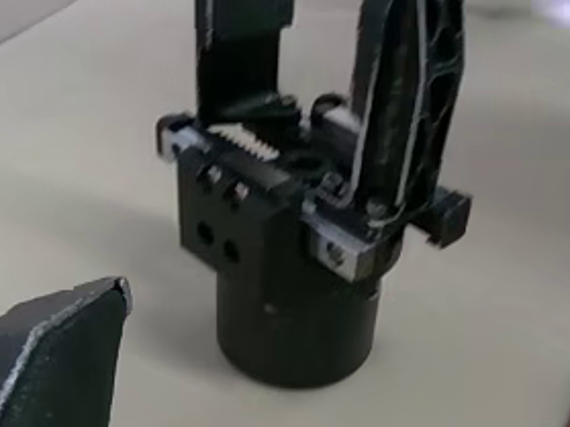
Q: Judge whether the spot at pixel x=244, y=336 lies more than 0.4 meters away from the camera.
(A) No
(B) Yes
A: A
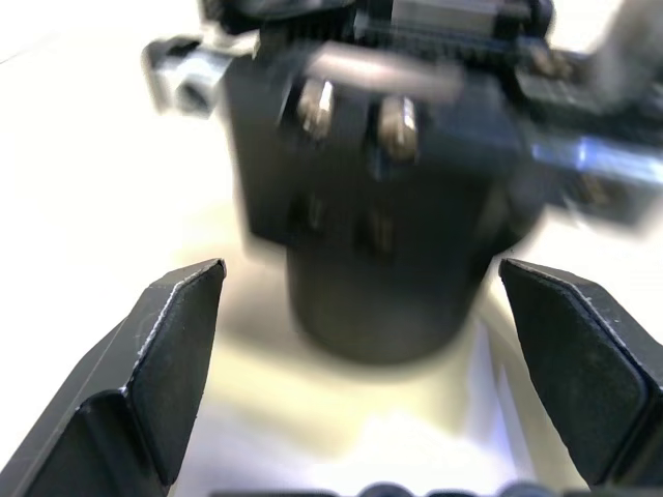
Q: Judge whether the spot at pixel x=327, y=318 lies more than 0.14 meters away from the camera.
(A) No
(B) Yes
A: A
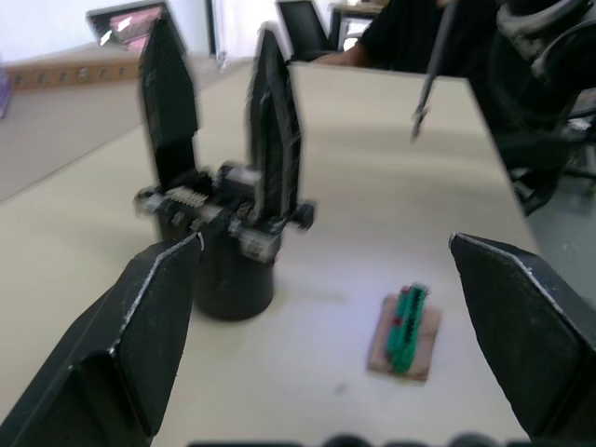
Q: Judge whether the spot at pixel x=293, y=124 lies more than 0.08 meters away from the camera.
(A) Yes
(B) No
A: A
